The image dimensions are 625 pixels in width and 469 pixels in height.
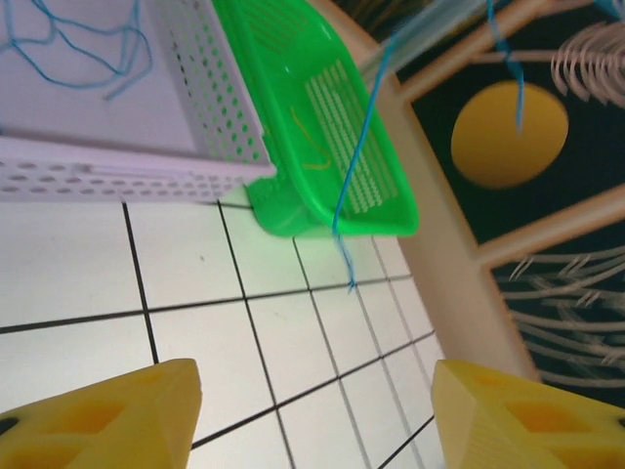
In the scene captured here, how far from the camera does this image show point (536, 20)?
0.626m

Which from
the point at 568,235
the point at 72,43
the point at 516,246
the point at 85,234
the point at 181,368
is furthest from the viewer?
the point at 516,246

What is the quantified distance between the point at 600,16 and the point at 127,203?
70.8cm

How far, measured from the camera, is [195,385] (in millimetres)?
93

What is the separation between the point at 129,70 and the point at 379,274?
0.416 m

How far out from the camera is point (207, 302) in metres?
0.330

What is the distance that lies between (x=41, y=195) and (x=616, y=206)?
69.2 cm

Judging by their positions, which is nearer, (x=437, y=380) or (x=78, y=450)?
(x=78, y=450)

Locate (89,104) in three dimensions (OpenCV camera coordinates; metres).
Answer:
(-0.185, -0.111, 0.321)

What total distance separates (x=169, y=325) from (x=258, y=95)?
22.6 centimetres

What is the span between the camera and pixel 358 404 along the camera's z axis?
422mm

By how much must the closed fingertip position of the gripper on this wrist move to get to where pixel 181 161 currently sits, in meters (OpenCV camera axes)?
(-0.089, -0.085, 0.167)

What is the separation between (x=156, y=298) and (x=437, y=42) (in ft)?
2.286

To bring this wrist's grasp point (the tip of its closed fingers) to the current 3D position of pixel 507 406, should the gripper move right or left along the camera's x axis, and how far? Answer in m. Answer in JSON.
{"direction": "right", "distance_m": 0.034}

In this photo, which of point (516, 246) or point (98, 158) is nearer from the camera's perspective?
point (98, 158)

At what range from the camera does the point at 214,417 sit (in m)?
0.290

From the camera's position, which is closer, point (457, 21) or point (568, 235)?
point (568, 235)

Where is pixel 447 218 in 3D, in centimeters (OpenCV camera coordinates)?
(24.9, -3.3, 70.2)

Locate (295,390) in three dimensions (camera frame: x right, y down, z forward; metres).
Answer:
(-0.014, 0.144, 0.362)

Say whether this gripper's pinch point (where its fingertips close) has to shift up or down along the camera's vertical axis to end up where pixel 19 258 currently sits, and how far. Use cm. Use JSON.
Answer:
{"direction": "up", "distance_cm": 2.1}

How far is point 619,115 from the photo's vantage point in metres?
0.557

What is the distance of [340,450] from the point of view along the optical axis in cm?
37.2

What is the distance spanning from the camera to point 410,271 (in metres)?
0.734

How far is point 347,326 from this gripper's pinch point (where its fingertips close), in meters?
0.384

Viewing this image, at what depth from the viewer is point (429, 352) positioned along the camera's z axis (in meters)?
0.604

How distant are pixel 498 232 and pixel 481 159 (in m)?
0.130

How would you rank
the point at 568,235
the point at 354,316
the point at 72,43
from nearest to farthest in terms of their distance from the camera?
the point at 72,43 < the point at 354,316 < the point at 568,235
